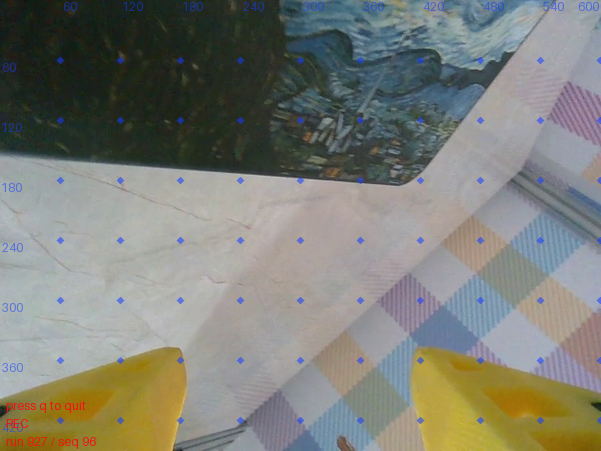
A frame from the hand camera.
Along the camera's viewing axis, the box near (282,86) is 7.7 centimetres out.
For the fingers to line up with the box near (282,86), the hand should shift 0.3 centimetres left.
